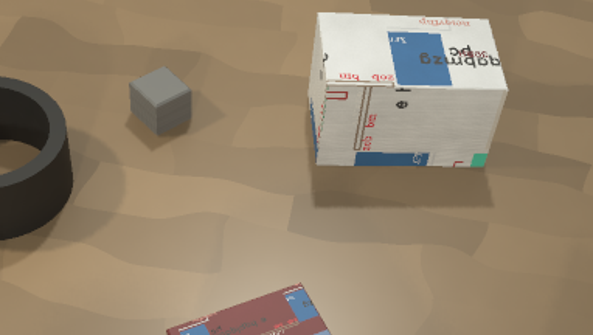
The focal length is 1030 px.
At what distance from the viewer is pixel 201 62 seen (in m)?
0.78

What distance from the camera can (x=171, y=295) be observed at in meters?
0.64

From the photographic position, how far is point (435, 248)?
67.8 cm

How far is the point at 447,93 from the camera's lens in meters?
0.68

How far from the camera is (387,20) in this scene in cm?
71.0

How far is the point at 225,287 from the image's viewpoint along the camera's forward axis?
645 mm
